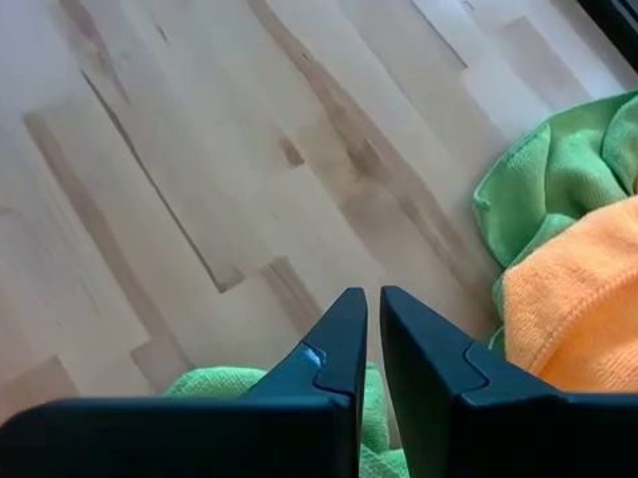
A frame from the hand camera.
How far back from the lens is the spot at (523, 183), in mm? Maybe 269 mm.
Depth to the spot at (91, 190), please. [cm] It's roughly 25.8 cm from the lens.
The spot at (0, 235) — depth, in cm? 24.6 cm.
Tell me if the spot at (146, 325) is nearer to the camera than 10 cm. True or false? false
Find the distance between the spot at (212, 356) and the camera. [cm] The depth is 24.2 cm.
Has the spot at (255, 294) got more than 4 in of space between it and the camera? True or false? true
